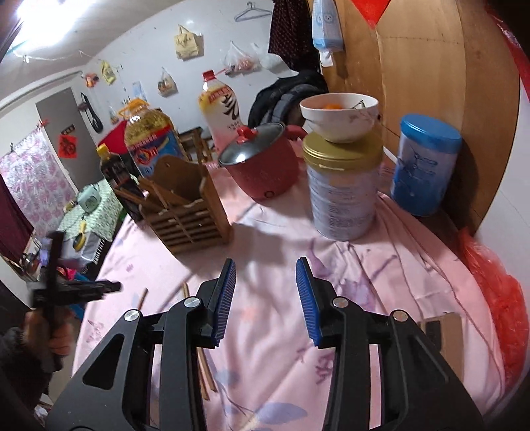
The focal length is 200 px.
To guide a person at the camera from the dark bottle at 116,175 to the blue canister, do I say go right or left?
Right.

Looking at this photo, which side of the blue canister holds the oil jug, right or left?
Left.

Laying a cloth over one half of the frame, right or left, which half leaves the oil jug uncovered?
Right.

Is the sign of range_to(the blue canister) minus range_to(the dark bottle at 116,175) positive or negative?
Negative.

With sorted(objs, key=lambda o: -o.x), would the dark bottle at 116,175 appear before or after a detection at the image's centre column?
After.

